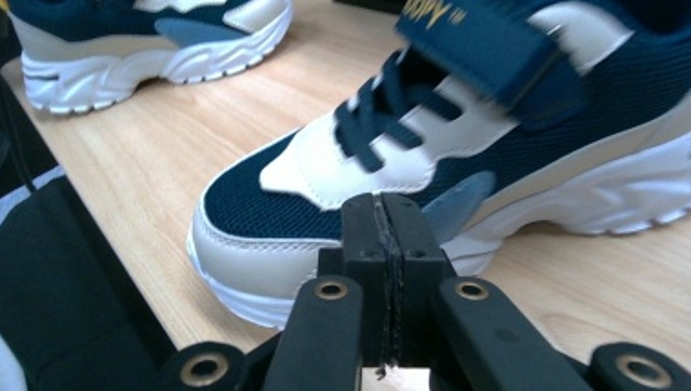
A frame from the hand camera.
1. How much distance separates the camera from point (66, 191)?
~345 millimeters
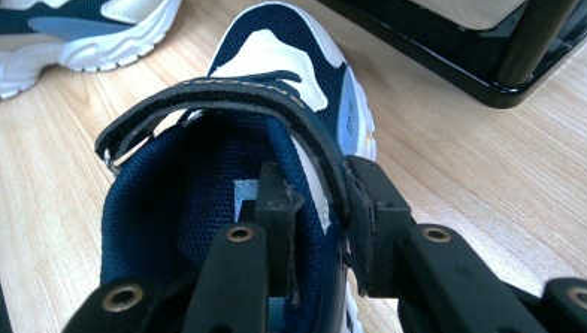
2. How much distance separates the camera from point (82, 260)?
~190 millimeters
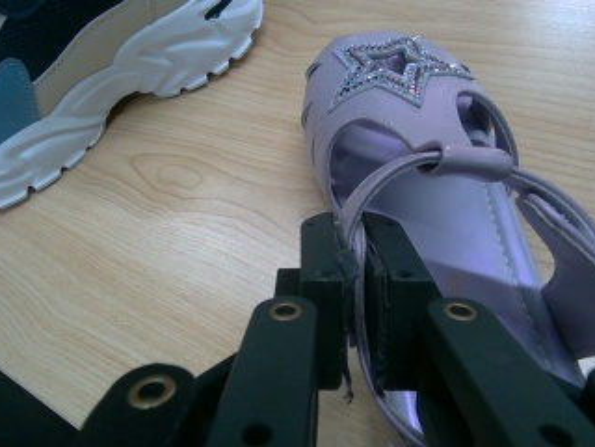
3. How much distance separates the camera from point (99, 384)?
~151 millimeters
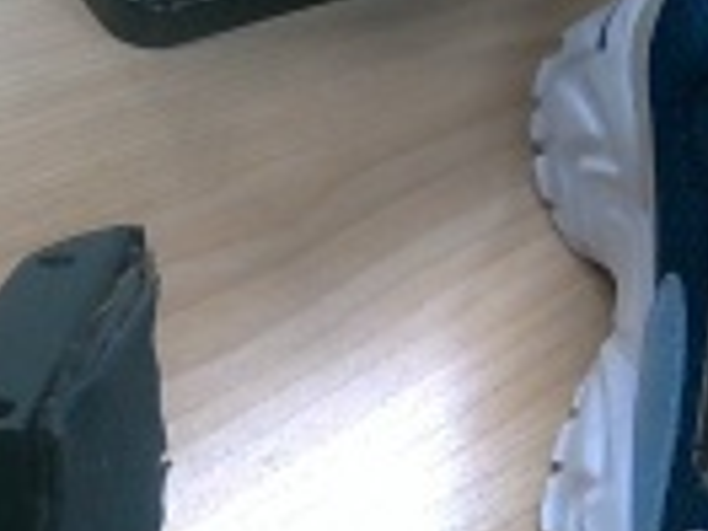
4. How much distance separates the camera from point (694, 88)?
~229 millimeters
